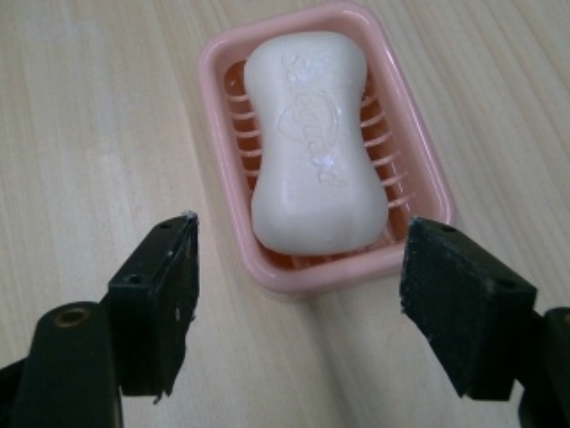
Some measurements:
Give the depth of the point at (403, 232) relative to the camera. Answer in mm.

160

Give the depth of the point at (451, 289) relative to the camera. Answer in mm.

80

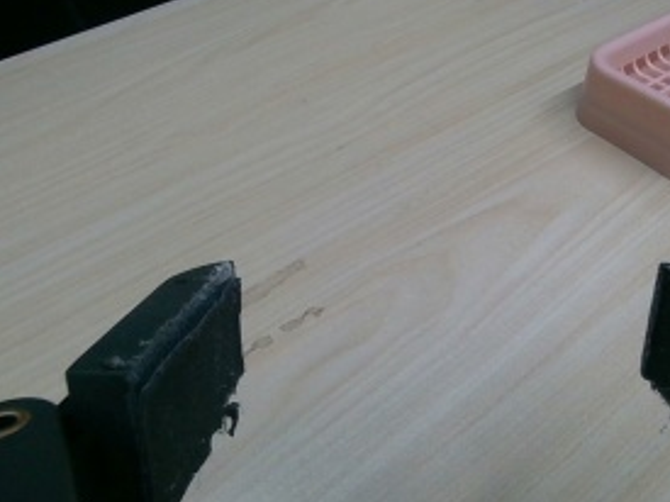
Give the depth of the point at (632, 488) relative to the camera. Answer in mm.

153

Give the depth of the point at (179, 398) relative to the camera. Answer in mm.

76

